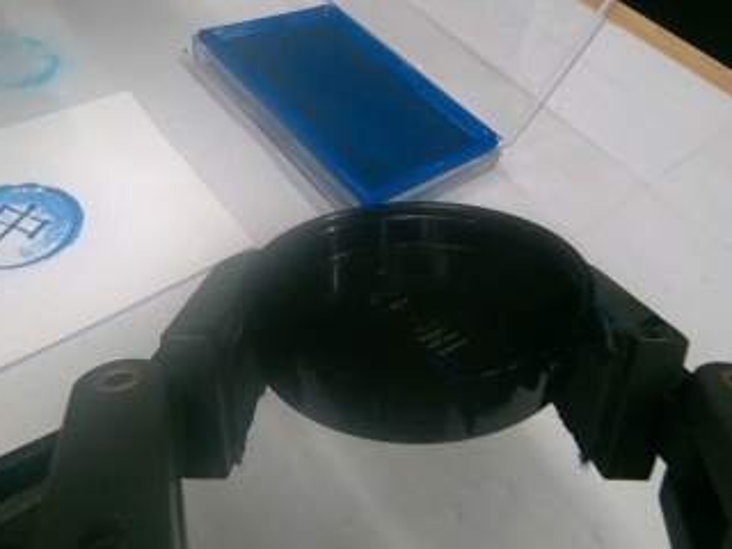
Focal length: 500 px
1. Which is farther from the spot the photo was taken from, the spot at pixel (451, 497) or the spot at pixel (319, 191)? Use a full sentence.
Between the spot at pixel (451, 497) and the spot at pixel (319, 191), the more distant from the lens is the spot at pixel (319, 191).
2. Tell me how far into the scene the spot at pixel (552, 46) sits, measured from the camera. Use a full sentence.
The spot at pixel (552, 46) has a depth from the camera of 0.221 m.
3. Report the depth value at the spot at pixel (483, 218). Use a full sentence.
The spot at pixel (483, 218) has a depth from the camera of 0.121 m.
4. How far is the spot at pixel (653, 383) from where the picture was taken? Use a full sentence.
Measured from the camera, the spot at pixel (653, 383) is 0.074 m away.
5. Need depth of the spot at pixel (268, 332) from the camera. Use a full sentence.
The spot at pixel (268, 332) appears at a camera distance of 0.083 m.
6. Estimate, in the real 3D scene, the distance from the spot at pixel (451, 497) to the spot at pixel (653, 383). Use a full sentence.
Measured point to point, the spot at pixel (451, 497) and the spot at pixel (653, 383) are 0.091 m apart.
7. Distance of the spot at pixel (609, 415) from camera < 0.03 m? Answer yes or no.
No
